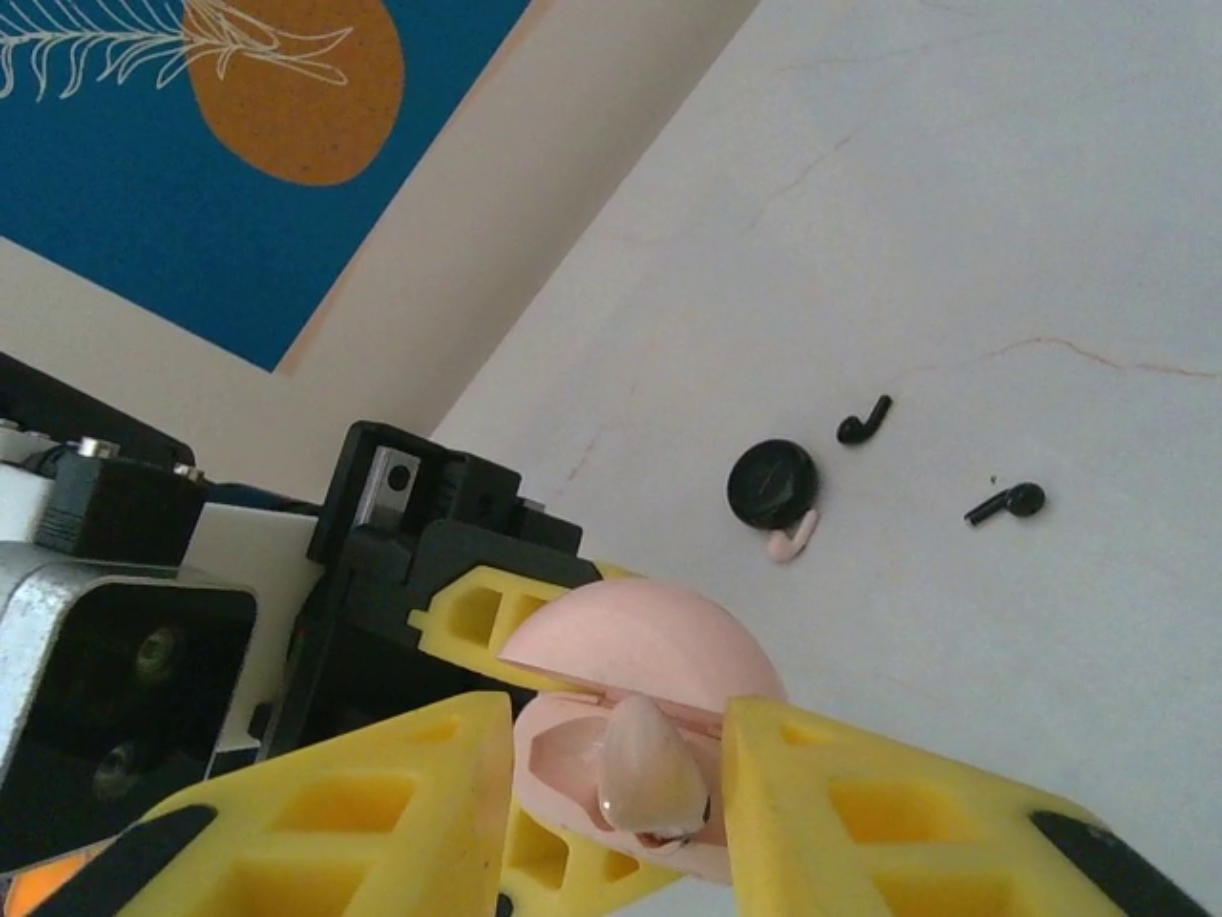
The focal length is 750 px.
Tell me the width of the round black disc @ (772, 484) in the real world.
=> Looks like 4.7 centimetres.
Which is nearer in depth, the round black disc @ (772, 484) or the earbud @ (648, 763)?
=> The earbud is closer to the camera.
